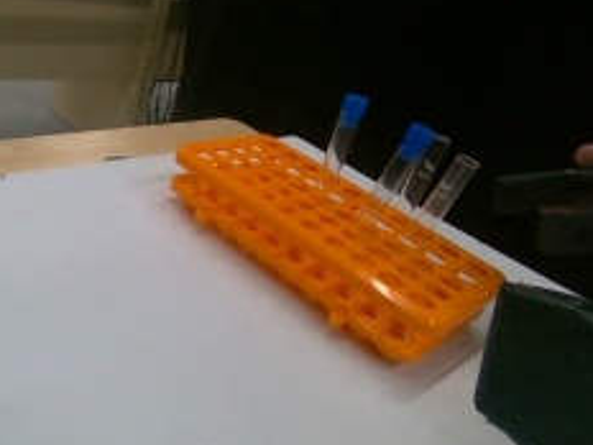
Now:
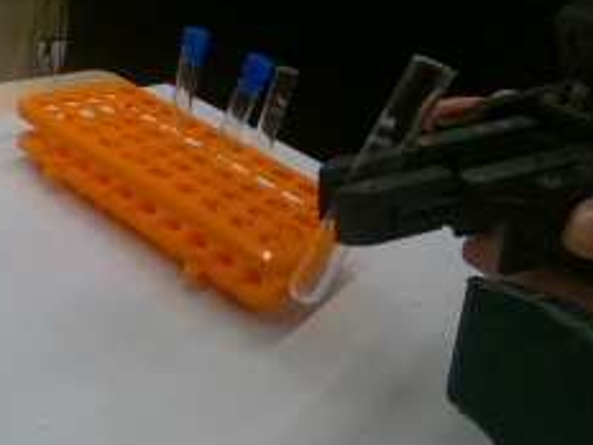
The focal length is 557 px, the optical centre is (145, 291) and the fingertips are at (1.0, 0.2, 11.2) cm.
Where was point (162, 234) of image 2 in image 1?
[307, 281]
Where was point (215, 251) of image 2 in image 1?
[359, 303]
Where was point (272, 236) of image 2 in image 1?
[418, 294]
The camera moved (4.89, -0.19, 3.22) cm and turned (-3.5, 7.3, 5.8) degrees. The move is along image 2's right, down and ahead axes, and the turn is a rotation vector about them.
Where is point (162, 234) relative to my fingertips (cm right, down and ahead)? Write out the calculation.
In image 1: (307, 281)
Lens distortion: small
Without the rotation = (307, 281) rotated by (3.5, -7.3, -5.8) degrees = (229, 235)
Parallax in x = 229 - 162 = 67 px
Pixels from centre = 229 - 145 = 84 px
Depth = (focal length * move right - pixels from centre * move ahead) / parallax = (557 * 4.89 - 84 * 3.22) / 67 = (2723.73 - 270.48) / 67 = 2453.25 / 67 = 36.6 cm
Right of the camera = (x - centre x) * depth / focal length = (162 - 145) * 36.6 / 557 = 1.1 cm
Down from the camera = (y - centre y) * depth / focal length = (234 - 291) * 36.6 / 557 = -3.7 cm
From the fingertips = (right, down, depth) - fingertips = (1.1, -3.7, 36.6) - (1.0, 0.2, 11.2) = (0.1, -3.9, 25.4) cm
Would closing now pinch that exact spot? no
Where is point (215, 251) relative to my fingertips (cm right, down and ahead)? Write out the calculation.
In image 1: (359, 303)
Lens distortion: small
Without the rotation = (359, 303) rotated by (3.5, -7.3, -5.8) degrees = (280, 252)
Parallax in x = 280 - 215 = 65 px
Pixels from centre = 280 - 145 = 135 px
Depth = (focal length * move right - pixels from centre * move ahead) / parallax = (557 * 4.89 - 135 * 3.22) / 65 = (2723.73 - 434.7) / 65 = 2289.03 / 65 = 35.2 cm
Right of the camera = (x - centre x) * depth / focal length = (215 - 145) * 35.2 / 557 = 4.4 cm
Down from the camera = (y - centre y) * depth / focal length = (251 - 291) * 35.2 / 557 = -2.5 cm
From the fingertips = (right, down, depth) - fingertips = (4.4, -2.5, 35.2) - (1.0, 0.2, 11.2) = (3.4, -2.7, 24.0) cm
Would closing now pinch that exact spot? no
